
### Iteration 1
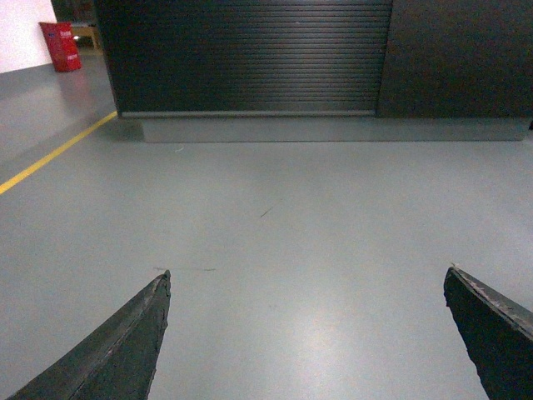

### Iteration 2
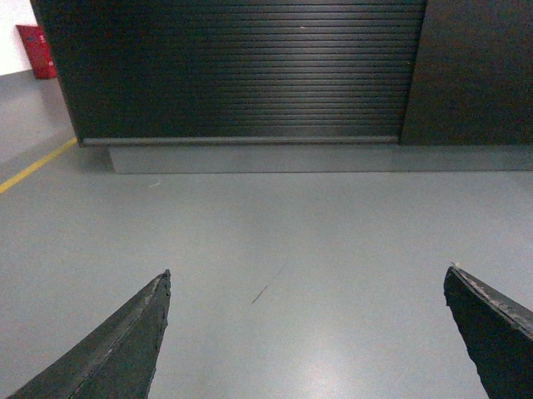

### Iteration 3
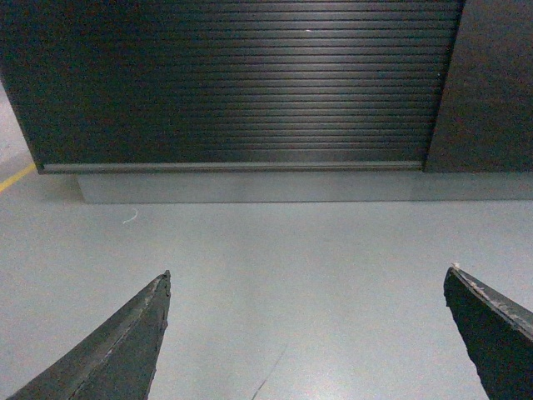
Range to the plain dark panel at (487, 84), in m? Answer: 0.89
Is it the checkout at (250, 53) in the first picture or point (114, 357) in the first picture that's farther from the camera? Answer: checkout at (250, 53) in the first picture
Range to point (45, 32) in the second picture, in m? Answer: 1.11
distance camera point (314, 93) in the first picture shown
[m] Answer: 1.55
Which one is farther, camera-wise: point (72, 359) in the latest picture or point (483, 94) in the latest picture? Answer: point (483, 94) in the latest picture
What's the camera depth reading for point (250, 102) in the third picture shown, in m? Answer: 1.04
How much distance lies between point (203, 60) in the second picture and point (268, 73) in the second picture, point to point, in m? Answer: 0.23
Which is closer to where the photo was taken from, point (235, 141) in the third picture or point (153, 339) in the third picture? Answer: point (153, 339) in the third picture
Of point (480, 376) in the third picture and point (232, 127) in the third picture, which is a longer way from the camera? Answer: point (232, 127) in the third picture
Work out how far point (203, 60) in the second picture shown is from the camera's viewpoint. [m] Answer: 1.17
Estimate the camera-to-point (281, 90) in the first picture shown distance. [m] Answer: 1.54
